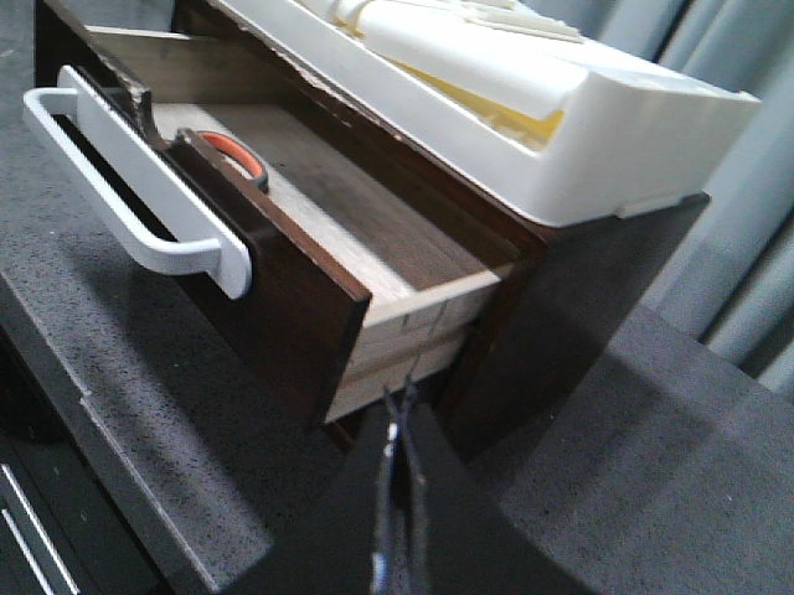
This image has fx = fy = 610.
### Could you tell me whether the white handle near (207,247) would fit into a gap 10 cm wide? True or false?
true

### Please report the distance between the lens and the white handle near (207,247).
approx. 26.3 cm

